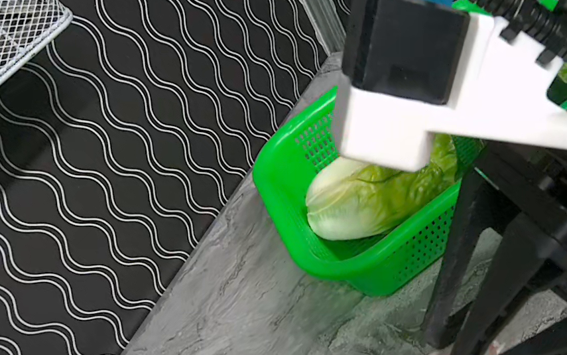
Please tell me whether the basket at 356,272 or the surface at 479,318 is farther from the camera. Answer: It would be the basket at 356,272.
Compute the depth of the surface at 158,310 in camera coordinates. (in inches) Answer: It's about 24.6 in away.
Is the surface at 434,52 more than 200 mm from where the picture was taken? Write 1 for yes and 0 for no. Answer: 0
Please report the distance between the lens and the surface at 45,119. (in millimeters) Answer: Around 595 mm.
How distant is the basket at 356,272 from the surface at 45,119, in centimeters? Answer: I'd say 41.8 cm.
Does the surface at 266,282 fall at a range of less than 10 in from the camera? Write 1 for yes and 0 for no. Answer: 0
